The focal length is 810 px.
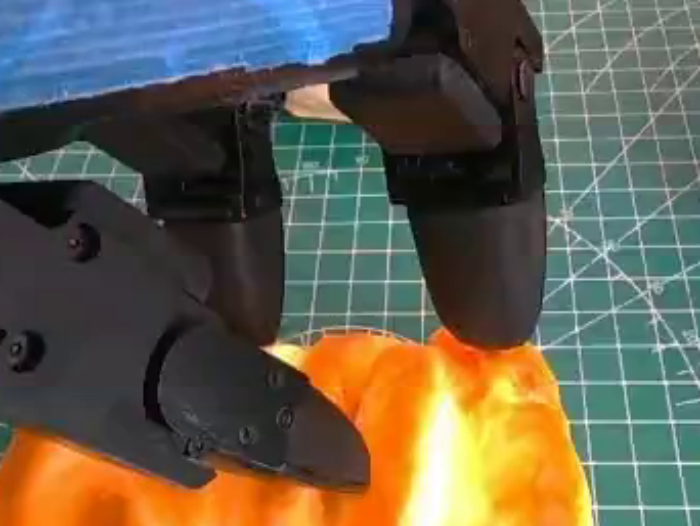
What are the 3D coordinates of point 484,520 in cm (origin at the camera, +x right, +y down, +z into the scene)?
(2.2, 4.2, 13.6)

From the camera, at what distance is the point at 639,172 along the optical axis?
0.22 m

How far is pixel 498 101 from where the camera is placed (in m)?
0.12

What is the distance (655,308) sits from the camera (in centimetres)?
19.7

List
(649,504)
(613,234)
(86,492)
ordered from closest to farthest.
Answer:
(86,492) < (649,504) < (613,234)

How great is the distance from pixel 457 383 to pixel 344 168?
0.11 meters

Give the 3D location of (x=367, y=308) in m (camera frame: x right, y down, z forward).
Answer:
(0.005, 0.011, 0.208)

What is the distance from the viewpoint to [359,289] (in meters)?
0.21

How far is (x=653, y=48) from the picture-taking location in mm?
247

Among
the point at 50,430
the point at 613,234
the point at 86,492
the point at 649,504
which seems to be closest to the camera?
the point at 50,430

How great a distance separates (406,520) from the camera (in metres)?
0.12

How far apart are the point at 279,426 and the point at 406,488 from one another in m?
0.03

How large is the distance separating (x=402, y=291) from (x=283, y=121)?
74 millimetres

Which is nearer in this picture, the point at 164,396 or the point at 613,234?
the point at 164,396

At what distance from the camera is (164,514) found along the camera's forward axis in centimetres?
12.3

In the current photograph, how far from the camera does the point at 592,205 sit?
0.22 meters

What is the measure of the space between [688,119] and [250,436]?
18.3 centimetres

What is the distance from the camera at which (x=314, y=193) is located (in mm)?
232

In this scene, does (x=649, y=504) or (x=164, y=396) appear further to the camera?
(x=649, y=504)

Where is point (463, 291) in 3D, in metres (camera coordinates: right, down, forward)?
(0.020, 0.005, 0.144)

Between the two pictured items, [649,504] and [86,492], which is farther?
[649,504]

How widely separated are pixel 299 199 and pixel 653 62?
0.12 meters

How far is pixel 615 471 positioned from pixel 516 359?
4.6 centimetres
